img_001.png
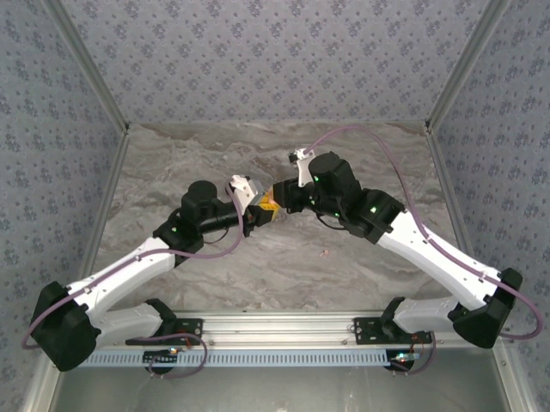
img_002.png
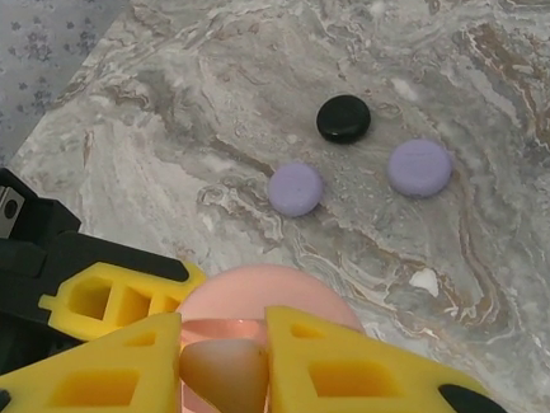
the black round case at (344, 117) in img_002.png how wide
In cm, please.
4.8 centimeters
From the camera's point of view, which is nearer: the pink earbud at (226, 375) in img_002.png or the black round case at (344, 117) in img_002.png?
the pink earbud
